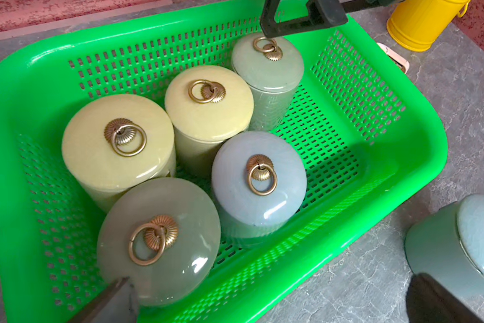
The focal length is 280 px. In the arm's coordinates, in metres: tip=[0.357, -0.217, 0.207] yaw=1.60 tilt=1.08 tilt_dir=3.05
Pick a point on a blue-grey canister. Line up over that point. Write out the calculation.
Blue-grey canister: at (257, 171)
Where the gripper would land: (238, 310)
Error right in the image ≈ 0.010 m
Error up in the image ≈ 0.091 m
Image right, in the arm's axes = (cos(yaw), sin(yaw)) = (cos(1.60), sin(1.60)) = (-0.029, 1.000)
Image up, in the arm's axes = (-sin(yaw), cos(yaw)) = (-1.000, -0.029)
Move = error right × image right + error up × image up = 0.010 × (-0.029, 1.000) + 0.091 × (-1.000, -0.029) = (-0.091, 0.007) m
New position = tip + move = (0.357, -0.217) + (-0.091, 0.007) = (0.266, -0.210) m
Length of the move = √((-0.091)² + 0.007²) = 0.091 m
Lined up before moving (within 0.02 m)? 0.091 ≥ 0.02, so no
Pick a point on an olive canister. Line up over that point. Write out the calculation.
Olive canister: at (158, 242)
Where the gripper would land: (238, 310)
Error right in the image ≈ -0.054 m
Error up in the image ≈ 0.036 m
Image right, in the arm's axes = (cos(yaw), sin(yaw)) = (cos(1.60), sin(1.60)) = (-0.029, 1.000)
Image up, in the arm's axes = (-sin(yaw), cos(yaw)) = (-1.000, -0.029)
Move = error right × image right + error up × image up = -0.054 × (-0.029, 1.000) + 0.036 × (-1.000, -0.029) = (-0.034, -0.055) m
New position = tip + move = (0.357, -0.217) + (-0.034, -0.055) = (0.323, -0.272) m
Length of the move = √((-0.034)² + (-0.055)²) = 0.065 m
Lined up before moving (within 0.02 m)? 0.065 ≥ 0.02, so no
